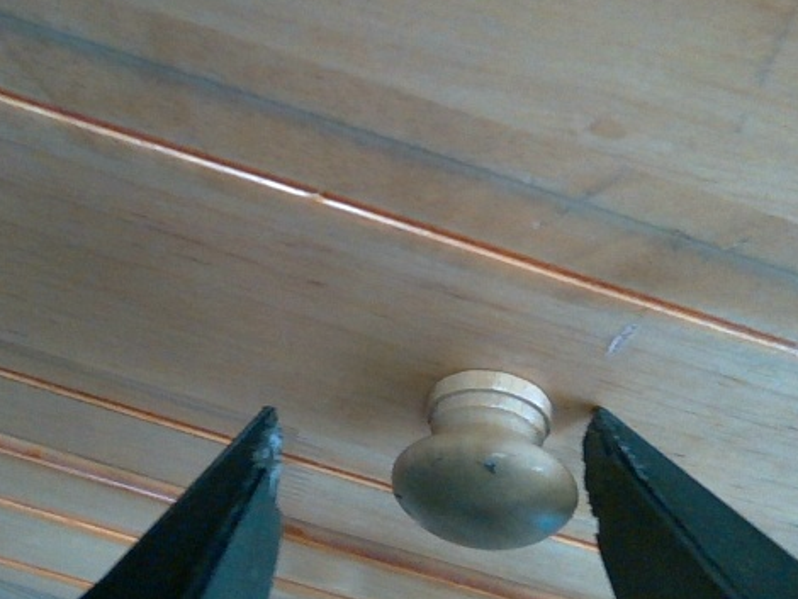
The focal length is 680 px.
Is the knob seen at (486, 475) more than 4cm in width? Write 1 for yes and 0 for no.
0
